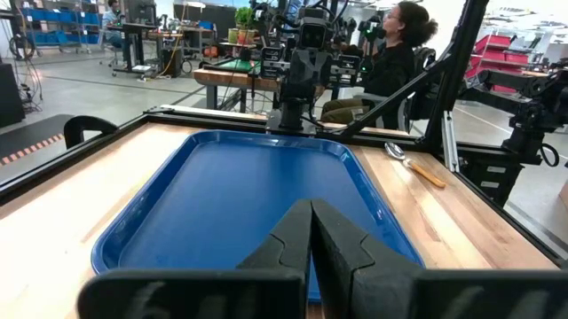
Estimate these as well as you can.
Please say distance from gripper finger tip until the tray at pixel (206, 209).
A: 18.4 inches B: 12.6 inches
B
